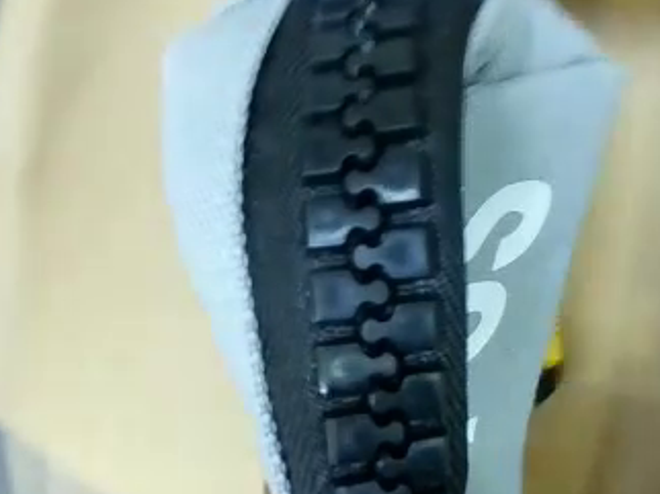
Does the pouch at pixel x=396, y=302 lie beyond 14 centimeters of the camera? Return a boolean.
false

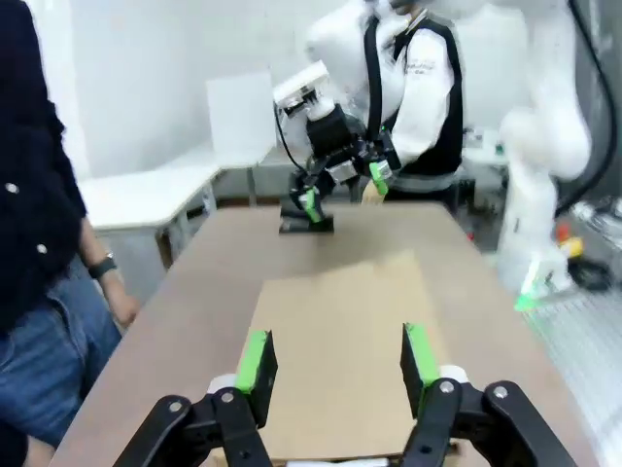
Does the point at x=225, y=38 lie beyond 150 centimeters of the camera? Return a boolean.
true

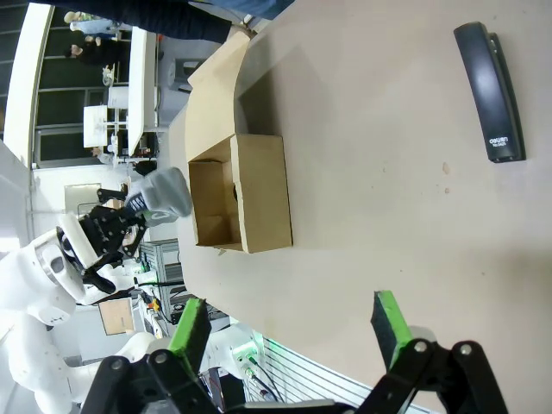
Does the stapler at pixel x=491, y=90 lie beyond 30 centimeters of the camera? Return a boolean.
false

